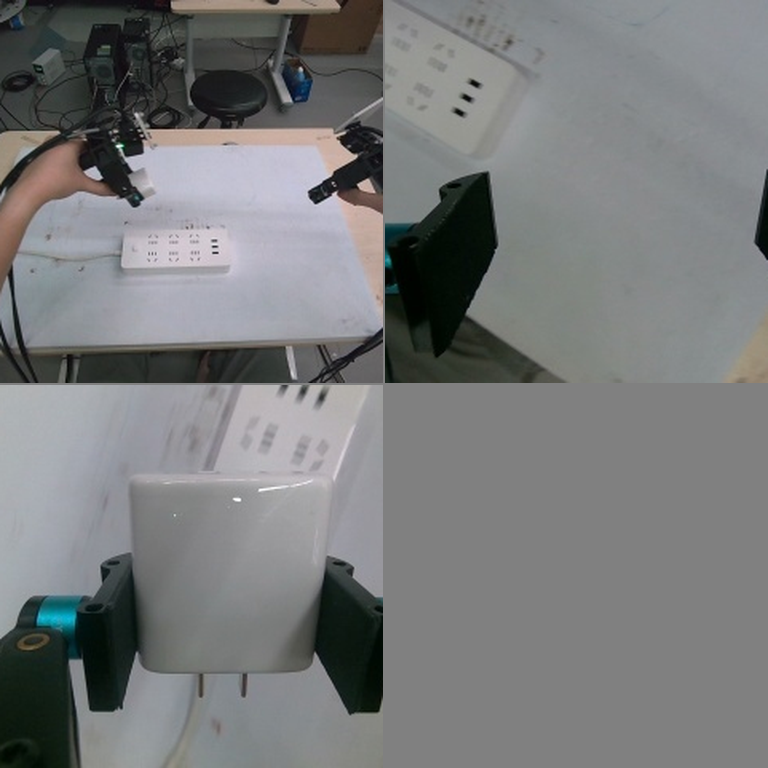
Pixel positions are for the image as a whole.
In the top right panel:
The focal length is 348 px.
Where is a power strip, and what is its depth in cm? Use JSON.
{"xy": [405, 75], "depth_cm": 30.6}
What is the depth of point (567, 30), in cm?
31.4
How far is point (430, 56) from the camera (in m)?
0.303
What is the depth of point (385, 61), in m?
0.308
